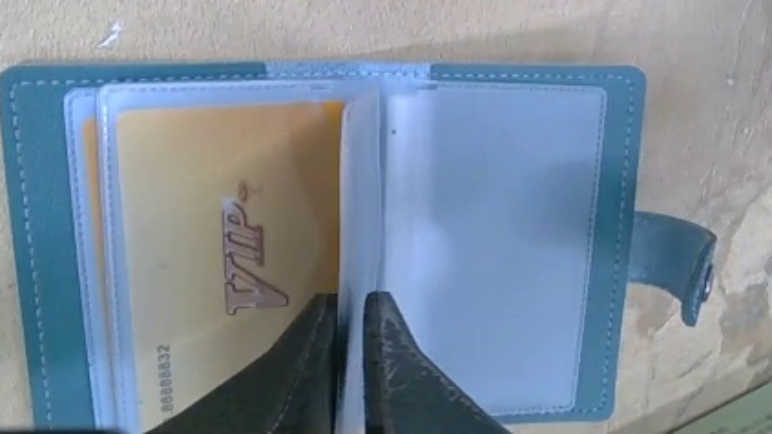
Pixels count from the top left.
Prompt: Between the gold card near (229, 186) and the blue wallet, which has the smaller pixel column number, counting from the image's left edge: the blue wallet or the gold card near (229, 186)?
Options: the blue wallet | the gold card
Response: the gold card

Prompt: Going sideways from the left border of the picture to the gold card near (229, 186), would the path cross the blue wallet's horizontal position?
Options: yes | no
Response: no

